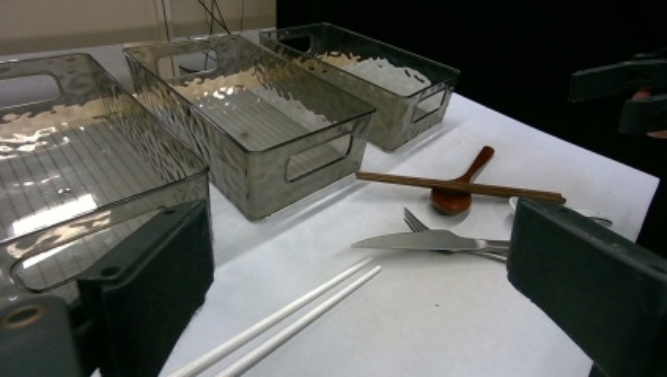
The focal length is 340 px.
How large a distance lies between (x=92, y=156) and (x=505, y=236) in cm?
42.7

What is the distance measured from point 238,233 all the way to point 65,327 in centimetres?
25.3

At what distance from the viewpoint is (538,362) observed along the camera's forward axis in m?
0.241

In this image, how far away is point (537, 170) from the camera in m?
0.446

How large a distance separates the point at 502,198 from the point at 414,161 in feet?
0.358

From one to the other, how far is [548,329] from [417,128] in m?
0.273

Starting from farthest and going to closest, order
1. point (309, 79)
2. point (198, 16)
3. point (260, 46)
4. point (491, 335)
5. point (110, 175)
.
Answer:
point (198, 16)
point (260, 46)
point (309, 79)
point (110, 175)
point (491, 335)

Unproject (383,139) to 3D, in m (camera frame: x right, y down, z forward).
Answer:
(0.062, -0.063, 0.427)

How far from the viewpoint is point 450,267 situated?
29.8 centimetres

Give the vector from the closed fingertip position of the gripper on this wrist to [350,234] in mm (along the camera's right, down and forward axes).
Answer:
(6, 34, 199)

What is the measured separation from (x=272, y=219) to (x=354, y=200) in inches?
3.44

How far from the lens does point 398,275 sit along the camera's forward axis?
285 millimetres

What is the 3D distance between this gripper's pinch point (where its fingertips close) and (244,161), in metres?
0.177

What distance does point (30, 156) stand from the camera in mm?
334

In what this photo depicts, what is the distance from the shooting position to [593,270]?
0.066m

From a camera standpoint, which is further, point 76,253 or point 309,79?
point 309,79

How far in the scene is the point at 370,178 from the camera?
35.4 centimetres

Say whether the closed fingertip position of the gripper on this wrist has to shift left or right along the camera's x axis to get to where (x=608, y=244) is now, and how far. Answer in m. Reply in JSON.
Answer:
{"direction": "right", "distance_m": 0.043}

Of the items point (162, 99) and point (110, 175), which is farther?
point (162, 99)

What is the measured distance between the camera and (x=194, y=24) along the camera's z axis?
1.090m

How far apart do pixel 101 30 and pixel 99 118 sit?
76.8cm

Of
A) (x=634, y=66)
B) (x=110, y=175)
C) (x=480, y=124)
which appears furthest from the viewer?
(x=480, y=124)

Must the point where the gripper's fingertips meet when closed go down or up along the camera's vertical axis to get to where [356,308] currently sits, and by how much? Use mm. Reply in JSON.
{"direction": "down", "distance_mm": 82}

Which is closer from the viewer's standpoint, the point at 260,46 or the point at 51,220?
the point at 51,220

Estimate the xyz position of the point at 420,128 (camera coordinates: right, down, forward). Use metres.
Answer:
(0.118, -0.083, 0.462)

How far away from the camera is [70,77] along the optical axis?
1.198 ft

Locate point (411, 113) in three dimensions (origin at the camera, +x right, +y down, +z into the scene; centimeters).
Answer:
(9.4, -9.1, 41.2)
